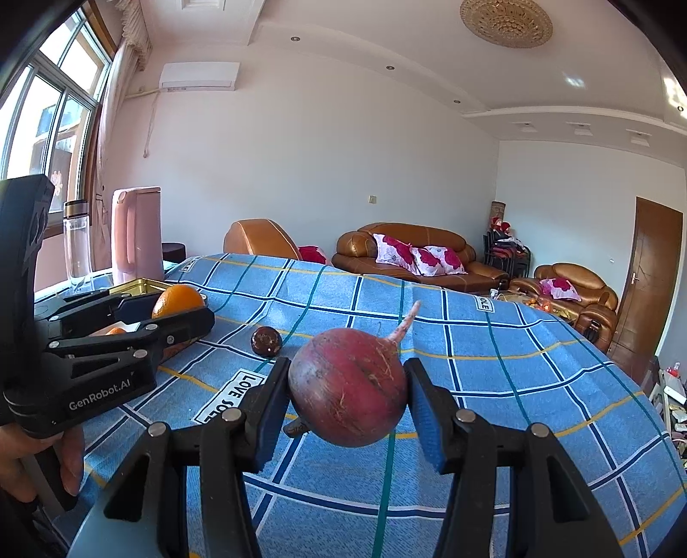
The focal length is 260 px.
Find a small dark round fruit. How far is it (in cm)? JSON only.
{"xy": [266, 341], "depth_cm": 31.0}
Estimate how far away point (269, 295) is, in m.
0.46
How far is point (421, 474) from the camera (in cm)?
16.4
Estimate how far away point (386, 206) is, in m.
3.03
